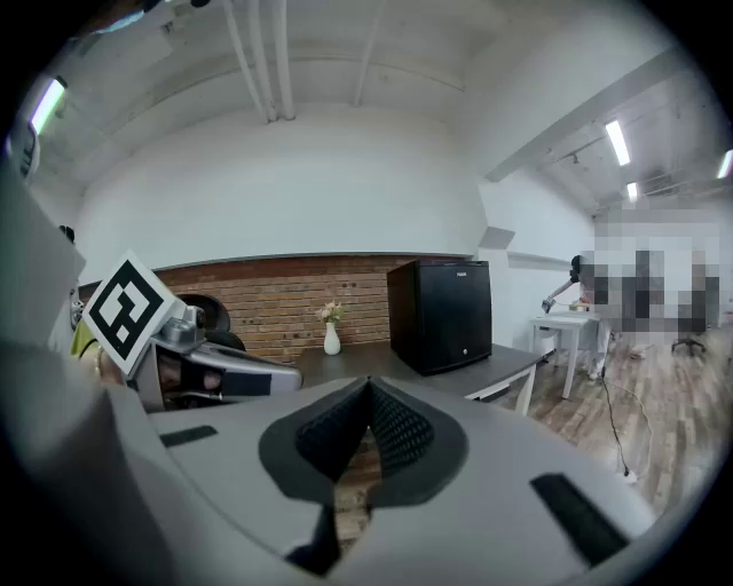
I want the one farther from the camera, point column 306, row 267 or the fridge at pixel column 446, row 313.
point column 306, row 267
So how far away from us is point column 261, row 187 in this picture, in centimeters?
~111.0 cm
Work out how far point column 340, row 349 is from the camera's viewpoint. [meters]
~1.160 m
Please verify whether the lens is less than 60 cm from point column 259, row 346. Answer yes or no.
no
